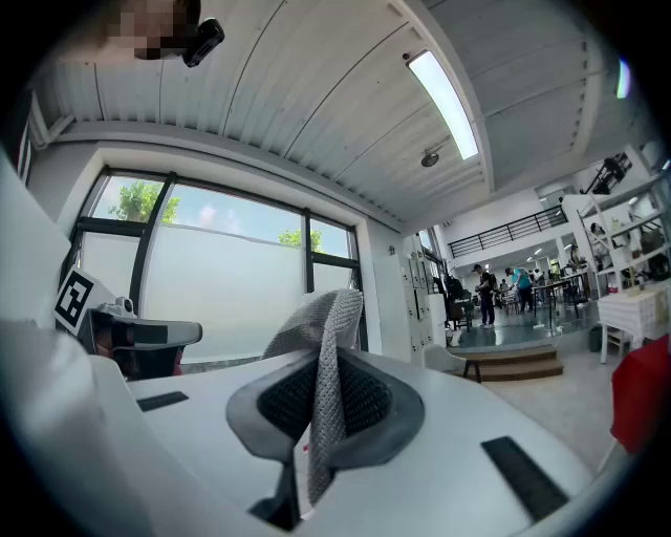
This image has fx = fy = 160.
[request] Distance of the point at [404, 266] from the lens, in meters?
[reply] I'd say 2.023 m.
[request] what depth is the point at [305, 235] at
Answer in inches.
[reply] The point at [305, 235] sits about 73.6 in away.
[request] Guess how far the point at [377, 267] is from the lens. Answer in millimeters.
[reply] 2182 mm, roughly.
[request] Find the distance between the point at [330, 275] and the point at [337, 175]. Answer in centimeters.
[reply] I get 127.1 cm.
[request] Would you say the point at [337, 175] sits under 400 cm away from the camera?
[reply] yes
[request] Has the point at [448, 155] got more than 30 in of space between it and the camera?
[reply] yes
